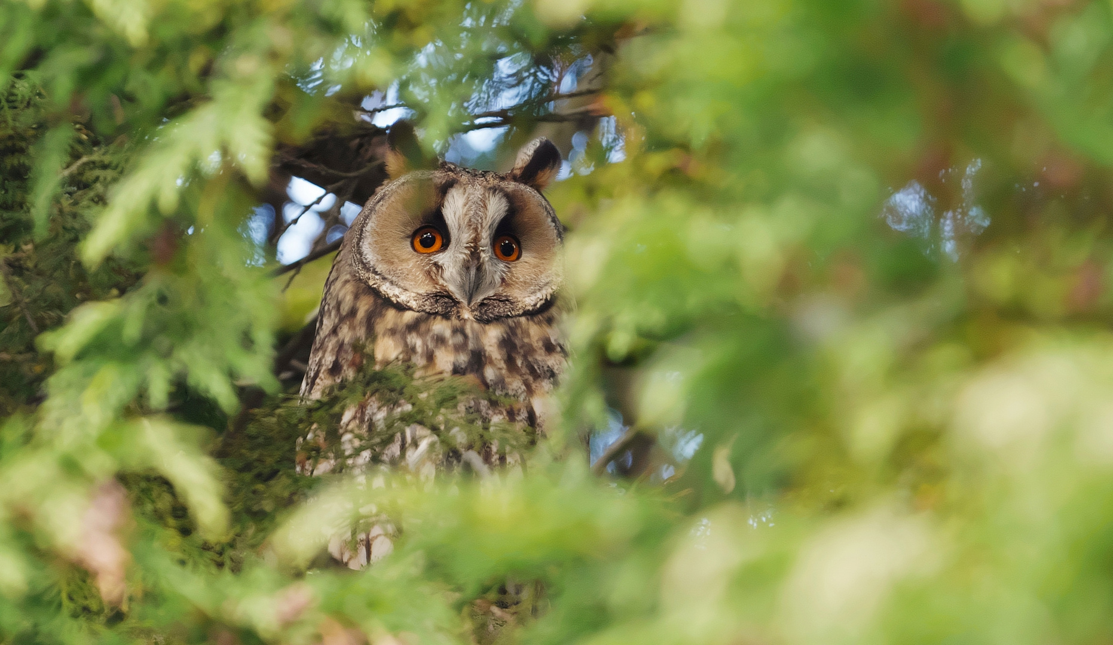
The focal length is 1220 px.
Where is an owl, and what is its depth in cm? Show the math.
Pixel: (442, 315)
Edges: (355, 565), (535, 141)
Size in pixels = sqrt((535 - 355)^2 + (565 - 141)^2) = 461 px
Physical size ≈ 19.5 cm
Depth = focal length * physical size / size in pixels = 1220 * 19.5 / 461 = 51.6 cm
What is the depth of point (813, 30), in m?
0.28
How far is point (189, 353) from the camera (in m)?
0.37
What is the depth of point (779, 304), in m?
0.29
